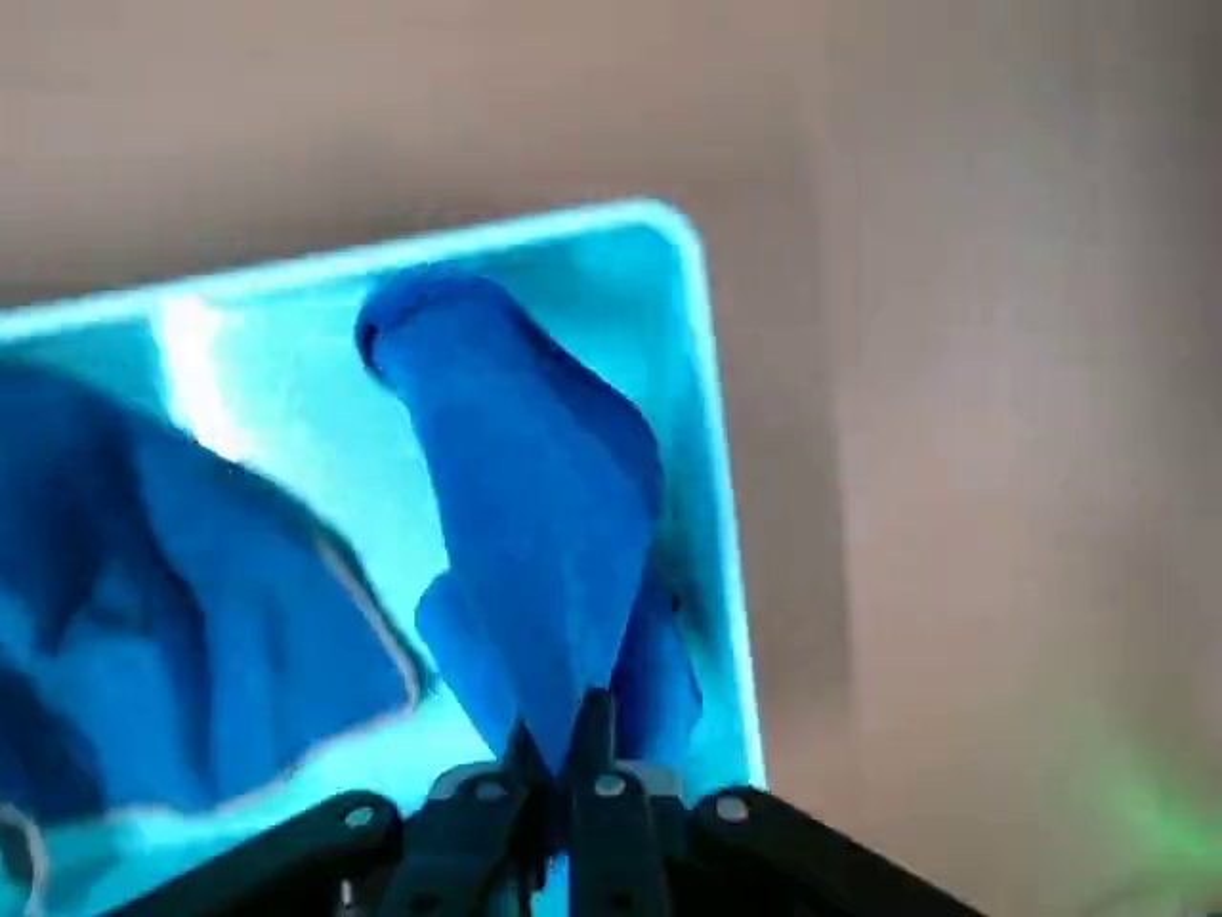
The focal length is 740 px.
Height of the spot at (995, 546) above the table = 0.0 in.
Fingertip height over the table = 5.7 in.
